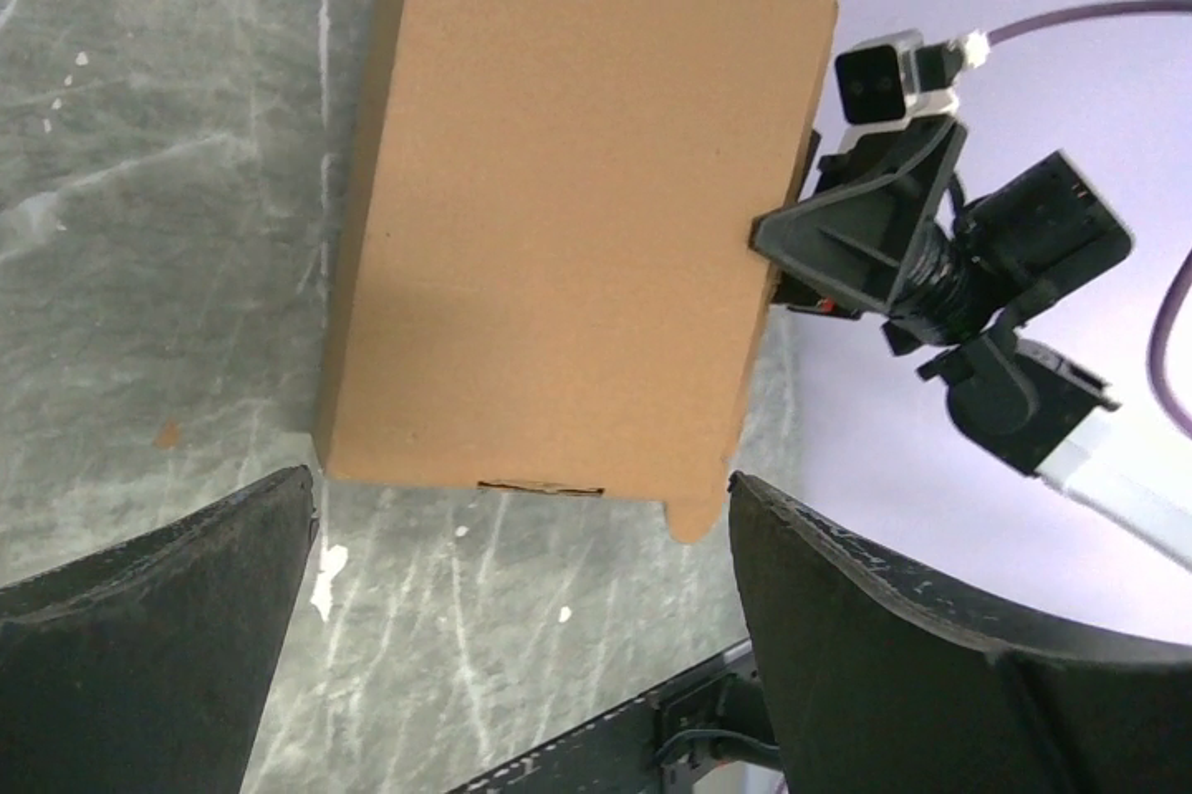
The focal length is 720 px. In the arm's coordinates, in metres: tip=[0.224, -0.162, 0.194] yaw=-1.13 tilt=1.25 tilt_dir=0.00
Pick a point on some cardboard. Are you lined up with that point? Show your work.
Cardboard: at (581, 128)
Spot straight below the gripper: (142, 489)
Offset right in the image ≈ 0.091 m
Offset up in the image ≈ 0.137 m
Image right, in the arm's axes = (cos(yaw), sin(yaw)) = (cos(-1.13), sin(-1.13)) = (0.427, -0.904)
Image up, in the arm's axes = (-sin(yaw), cos(yaw)) = (0.904, 0.427)
Move = offset right * image right + offset up * image up = 0.091 * (0.427, -0.904) + 0.137 * (0.904, 0.427) = (0.163, -0.024) m
New position = tip + move = (0.224, -0.162) + (0.163, -0.024) = (0.387, -0.186) m
Distance to move = sqrt(0.163^2 + (-0.024)^2) = 0.165 m
Lined up (within 0.02 m)? 0.165 >= 0.02, so no
